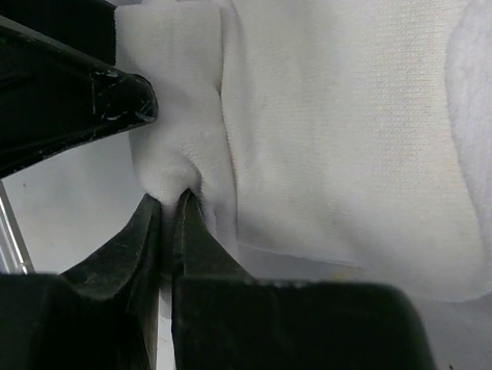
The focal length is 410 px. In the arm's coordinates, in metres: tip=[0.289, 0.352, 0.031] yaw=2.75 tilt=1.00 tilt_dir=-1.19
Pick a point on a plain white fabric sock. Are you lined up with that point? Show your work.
Plain white fabric sock: pixel (343, 147)
Spot straight below the gripper: (210, 189)
Offset right in the image ≈ 0.053 m
Offset up in the image ≈ 0.026 m
Image right, in the arm's axes = (cos(yaw), sin(yaw)) = (cos(2.75), sin(2.75)) = (-0.924, 0.382)
Image up, in the arm's axes = (-sin(yaw), cos(yaw)) = (-0.382, -0.924)
Move = offset right · image right + offset up · image up = 0.053 · (-0.924, 0.382) + 0.026 · (-0.382, -0.924) = (-0.059, -0.004) m
New position = tip + move = (0.289, 0.352) + (-0.059, -0.004) = (0.230, 0.348) m
Length of the move = √((-0.059)² + (-0.004)²) = 0.059 m
Lined up (within 0.02 m)? 0.059 ≥ 0.02, so no
